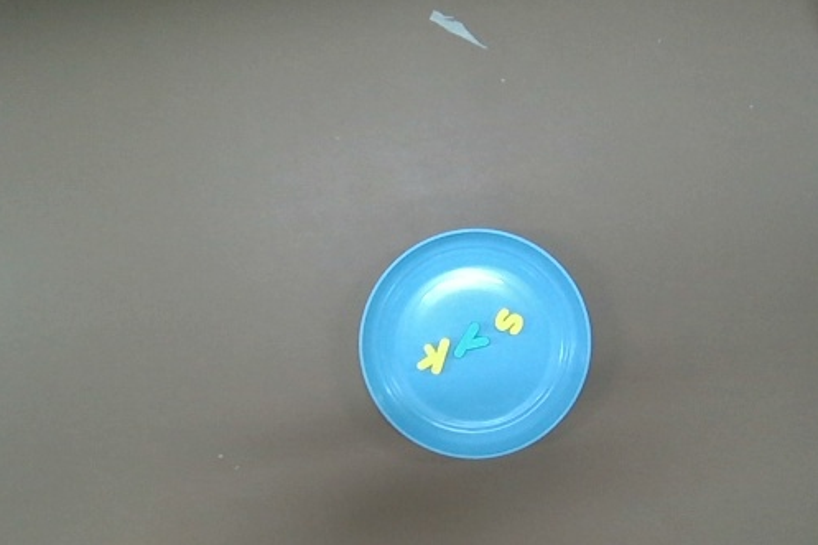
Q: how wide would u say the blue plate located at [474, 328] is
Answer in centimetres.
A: 19.8 centimeters.
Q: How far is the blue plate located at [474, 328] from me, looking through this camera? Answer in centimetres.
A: 55.8 centimeters.
